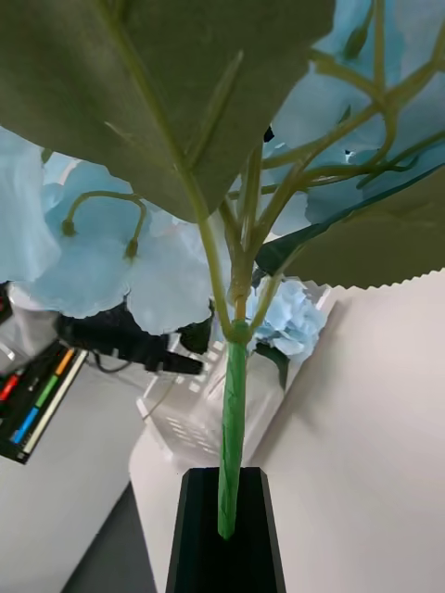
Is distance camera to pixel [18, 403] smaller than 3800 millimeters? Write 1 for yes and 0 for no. 1
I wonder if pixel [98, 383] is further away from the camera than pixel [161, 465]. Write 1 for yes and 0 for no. 1
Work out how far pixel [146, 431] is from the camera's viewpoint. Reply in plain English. Somewhere near 902 millimeters.
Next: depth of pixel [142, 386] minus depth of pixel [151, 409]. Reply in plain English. Roughly 1567 millimeters farther from the camera.
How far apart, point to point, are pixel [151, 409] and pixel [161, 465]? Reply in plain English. ~159 millimeters
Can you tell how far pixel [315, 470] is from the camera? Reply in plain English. The camera is 446 millimeters from pixel [315, 470].
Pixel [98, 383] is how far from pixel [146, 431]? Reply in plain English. 1340 millimeters
